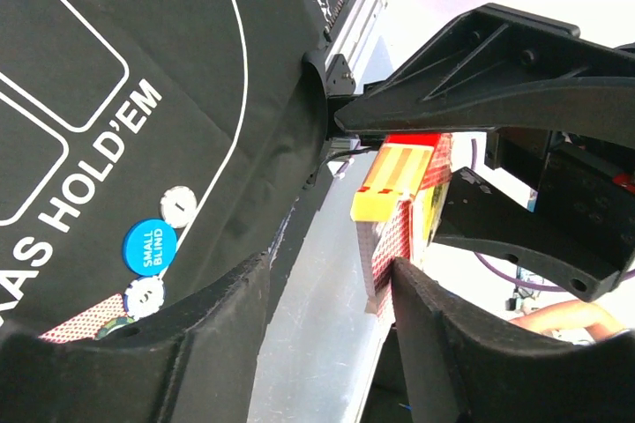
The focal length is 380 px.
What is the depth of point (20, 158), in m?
0.247
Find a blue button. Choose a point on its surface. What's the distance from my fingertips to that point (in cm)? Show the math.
Where the fingertips would meet: pixel (327, 260), depth ≈ 14.9 cm
Blue button: pixel (149, 246), depth ≈ 33.3 cm
Forward = object depth - fingertip depth = 33.3 - 14.9 = 18.4 cm
Right of the fingertips ≈ -15.9 cm
Down from the fingertips ≈ 1.0 cm
Straight-line distance = sqrt(forward^2 + right^2 + down^2) = sqrt(18.4^2 + (-15.9)^2 + 1.0^2) = 24.3 cm
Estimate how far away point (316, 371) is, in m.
0.633
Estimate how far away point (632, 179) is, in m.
0.150
